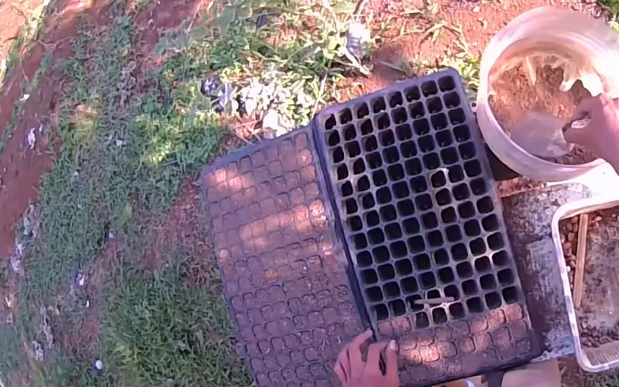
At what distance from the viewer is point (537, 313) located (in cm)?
59.0

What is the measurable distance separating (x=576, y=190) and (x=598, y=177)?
5.0cm

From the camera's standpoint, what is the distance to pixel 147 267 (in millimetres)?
1907

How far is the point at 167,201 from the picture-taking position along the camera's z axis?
1982 mm

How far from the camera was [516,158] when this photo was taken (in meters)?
0.54

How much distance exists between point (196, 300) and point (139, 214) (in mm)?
664

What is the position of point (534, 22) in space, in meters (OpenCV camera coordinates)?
(0.317, -0.265, 0.488)

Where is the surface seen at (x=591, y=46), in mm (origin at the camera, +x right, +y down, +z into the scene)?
(427, -247, 484)

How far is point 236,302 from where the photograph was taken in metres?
0.78

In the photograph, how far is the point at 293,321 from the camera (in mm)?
725

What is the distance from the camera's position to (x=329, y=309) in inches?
27.38

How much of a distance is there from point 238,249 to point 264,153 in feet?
0.63

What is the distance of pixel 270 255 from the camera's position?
2.466 feet

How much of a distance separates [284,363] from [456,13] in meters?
1.36

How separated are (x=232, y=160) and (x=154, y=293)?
126.3 centimetres

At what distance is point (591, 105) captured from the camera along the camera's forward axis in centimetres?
40.8

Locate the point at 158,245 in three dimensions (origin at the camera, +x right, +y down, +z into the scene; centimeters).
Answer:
(-78.3, 24.3, 192.1)

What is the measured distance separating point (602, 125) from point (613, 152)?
4.1cm
